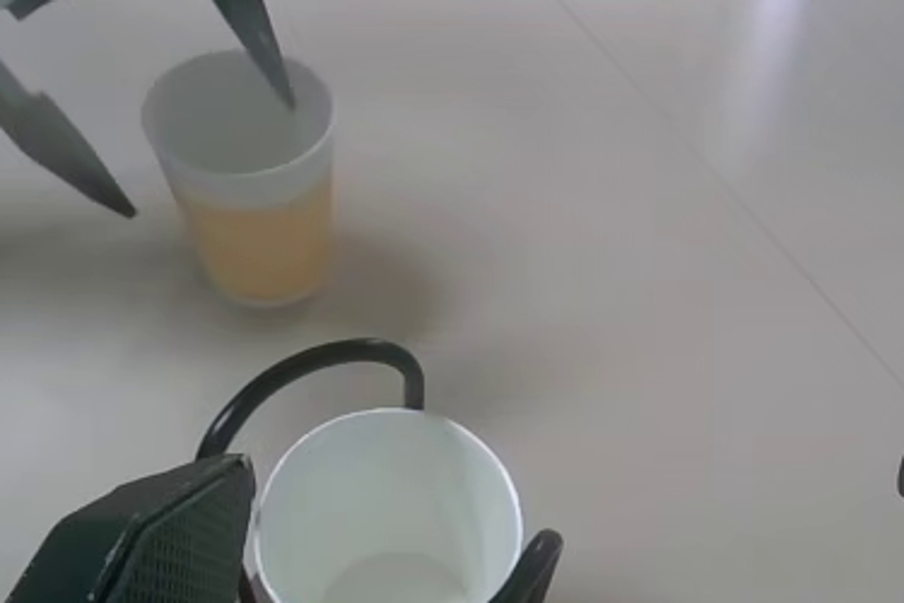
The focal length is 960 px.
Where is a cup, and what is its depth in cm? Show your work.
Position in the image: (263, 208)
Edges: (167, 178), (331, 178)
Size in the image = 331 - 167 = 164 px
Real size ≈ 5.9 cm
Distance = focal length × real size / size in the image = 960 × 5.9 / 164 = 34.5 cm
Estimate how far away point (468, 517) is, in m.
0.296
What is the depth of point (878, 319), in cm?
42.1
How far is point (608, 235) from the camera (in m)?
0.438
